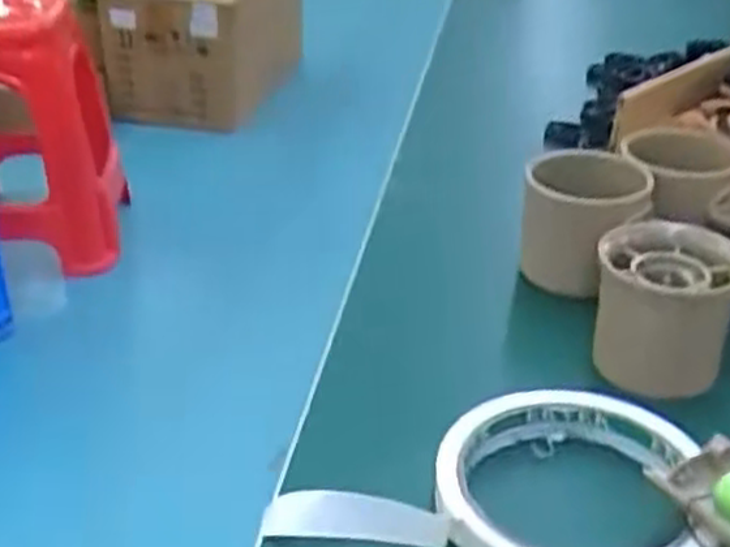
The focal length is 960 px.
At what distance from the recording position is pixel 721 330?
38.0cm

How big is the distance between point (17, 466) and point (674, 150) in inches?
56.26

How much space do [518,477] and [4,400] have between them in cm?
139.4

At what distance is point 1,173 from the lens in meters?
1.863

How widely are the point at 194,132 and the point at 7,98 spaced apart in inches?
18.75

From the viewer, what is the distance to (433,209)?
61.09 inches

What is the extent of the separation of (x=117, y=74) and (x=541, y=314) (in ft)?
5.714

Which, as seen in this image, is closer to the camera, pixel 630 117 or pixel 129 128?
pixel 630 117

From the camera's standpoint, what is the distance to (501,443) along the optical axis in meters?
0.363

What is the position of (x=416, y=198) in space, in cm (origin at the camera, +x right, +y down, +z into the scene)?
(8.2, -12.0, 154.8)

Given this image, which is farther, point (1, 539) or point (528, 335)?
point (1, 539)

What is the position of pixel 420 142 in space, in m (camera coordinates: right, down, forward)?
(0.080, -0.190, 1.397)

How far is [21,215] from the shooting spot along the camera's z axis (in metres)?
1.559

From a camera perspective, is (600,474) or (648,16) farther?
(648,16)

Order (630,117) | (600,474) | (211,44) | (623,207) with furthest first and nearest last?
(211,44)
(630,117)
(623,207)
(600,474)

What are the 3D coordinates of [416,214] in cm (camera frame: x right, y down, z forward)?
(8.1, -9.3, 151.7)

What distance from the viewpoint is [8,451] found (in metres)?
1.615

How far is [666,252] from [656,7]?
910 millimetres

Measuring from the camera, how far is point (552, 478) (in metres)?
0.370

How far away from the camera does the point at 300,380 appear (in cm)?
204.6

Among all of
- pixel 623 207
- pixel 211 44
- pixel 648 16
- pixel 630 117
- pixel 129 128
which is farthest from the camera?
pixel 129 128

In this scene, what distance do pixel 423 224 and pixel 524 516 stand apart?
119.5 cm

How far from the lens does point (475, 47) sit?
1187 mm
